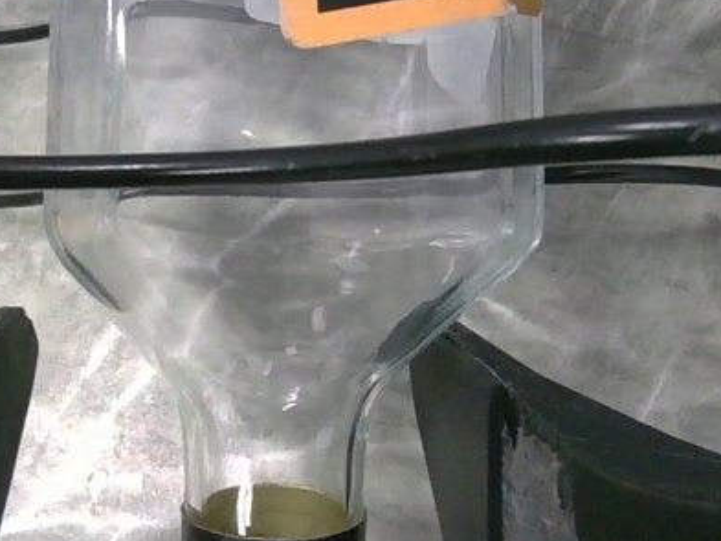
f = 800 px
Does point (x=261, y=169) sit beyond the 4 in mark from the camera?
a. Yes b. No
b
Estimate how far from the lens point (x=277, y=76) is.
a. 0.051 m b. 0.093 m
b
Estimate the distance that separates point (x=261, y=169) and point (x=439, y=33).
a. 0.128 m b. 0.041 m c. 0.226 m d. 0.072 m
b
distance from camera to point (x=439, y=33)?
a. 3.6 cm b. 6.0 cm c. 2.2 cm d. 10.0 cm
d
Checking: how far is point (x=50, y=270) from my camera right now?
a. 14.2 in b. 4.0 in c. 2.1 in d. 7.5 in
d
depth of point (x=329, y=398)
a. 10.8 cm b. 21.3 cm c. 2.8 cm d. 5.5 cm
a
